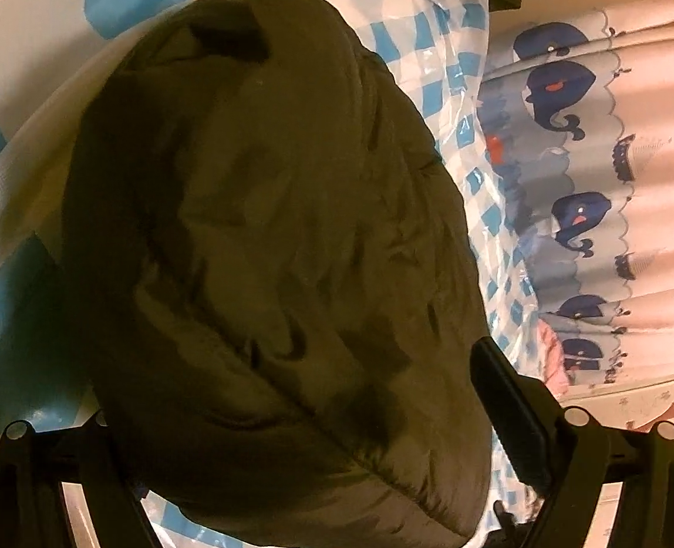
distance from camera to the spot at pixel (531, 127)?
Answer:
33.8 inches
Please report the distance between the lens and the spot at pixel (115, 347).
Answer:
2.8 inches
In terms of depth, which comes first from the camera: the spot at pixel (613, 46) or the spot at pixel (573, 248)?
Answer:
The spot at pixel (613, 46)
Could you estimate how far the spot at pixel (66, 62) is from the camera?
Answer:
3.4 inches
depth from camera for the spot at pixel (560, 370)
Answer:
54.2 inches
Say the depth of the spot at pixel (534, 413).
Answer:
3.0 inches
